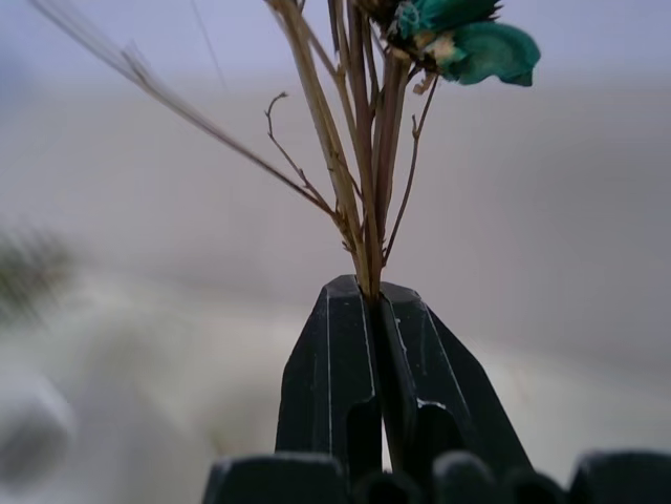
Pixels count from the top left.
Query: From the viewpoint of this shot, is the surface at (451,481) under 2cm away?
Result: nope
Query: Can you tell me whether the surface at (209,37) or the surface at (428,42) is closer to the camera? Tell me briefly.
Result: Should be the surface at (428,42).
Query: How far does the camera sit from the surface at (388,121)? Tell me briefly.
Result: Approximately 8.4cm.
Query: How far is the surface at (396,47) from where the picture was taken? Tell me briefly.
Result: Close to 7.7cm.
Query: What's the distance to the surface at (338,316) from the camera position? Tell me briefly.
Result: 7.6cm.
